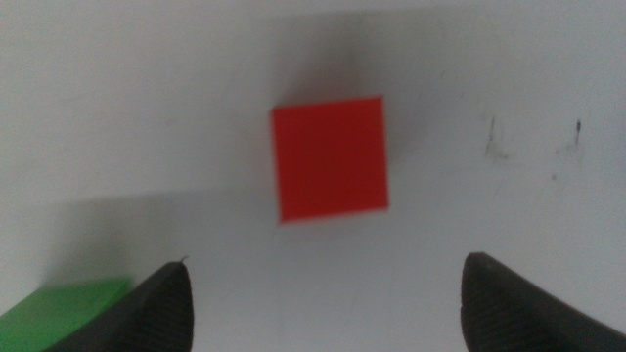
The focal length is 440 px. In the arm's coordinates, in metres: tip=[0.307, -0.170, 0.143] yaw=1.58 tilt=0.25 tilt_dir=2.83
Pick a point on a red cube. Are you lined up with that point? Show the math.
Red cube: at (329, 135)
Where the gripper would land: (308, 209)
Gap right in the image: about 0.010 m
Gap up in the image: about 0.036 m
Image right, in the arm's axes = (cos(yaw), sin(yaw)) = (cos(1.58), sin(1.58)) = (-0.009, 1.000)
Image up, in the arm's axes = (-sin(yaw), cos(yaw)) = (-1.000, -0.009)
Move = gap right * image right + gap up * image up = 0.010 * (-0.009, 1.000) + 0.036 * (-1.000, -0.009) = (-0.036, 0.010) m
Target = tip + move = (0.307, -0.170) + (-0.036, 0.010) = (0.271, -0.160) m
Length of the move = sqrt((-0.036)^2 + 0.010^2) = 0.037 m
Lined up (within 0.02 m)? 0.037 >= 0.02, so no
